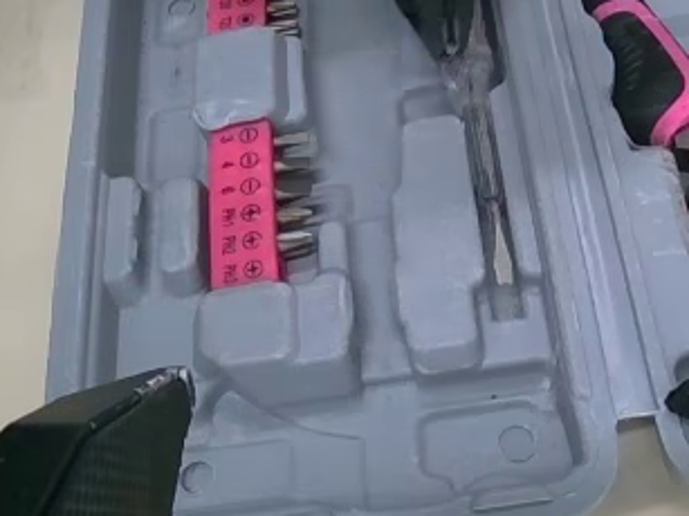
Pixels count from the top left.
Query: the depth at the slim screwdriver seen at 485,196, in millimeters?
Result: 204 millimeters
Query: I want to know how far the spot at pixel 162,196 is from the slim screwdriver seen at 485,196. Use millimeters.
Result: 79 millimeters
Query: Need the farther of the spot at pixel 512,335 and the spot at pixel 162,196 from the camera.
Result: The spot at pixel 162,196
Query: What's the length of the vector from the spot at pixel 512,335 to the spot at pixel 398,301, in millimeters?
Result: 26 millimeters
Query: Any idea how far the spot at pixel 526,463 is from the spot at pixel 241,490, in millimeters?
Result: 61 millimeters
Query: If you measured straight from the spot at pixel 528,93 to the spot at pixel 425,265 with a ruler, what would you get, in millimeters?
Result: 50 millimeters
Query: how far away is the spot at pixel 241,490 from the camera in this shot
Use millimeters.
Result: 190 millimeters
